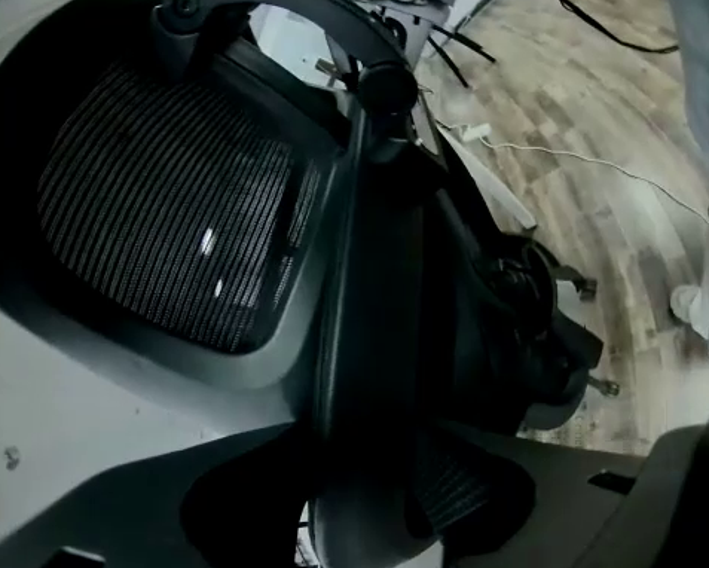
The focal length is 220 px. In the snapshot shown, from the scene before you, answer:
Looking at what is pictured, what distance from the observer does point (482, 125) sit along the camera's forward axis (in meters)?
1.253

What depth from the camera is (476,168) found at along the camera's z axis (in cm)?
74.4

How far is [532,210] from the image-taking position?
35.14 inches

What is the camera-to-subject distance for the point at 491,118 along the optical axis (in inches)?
48.34

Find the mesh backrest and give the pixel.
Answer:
[168,210]

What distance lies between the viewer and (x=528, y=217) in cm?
84.5
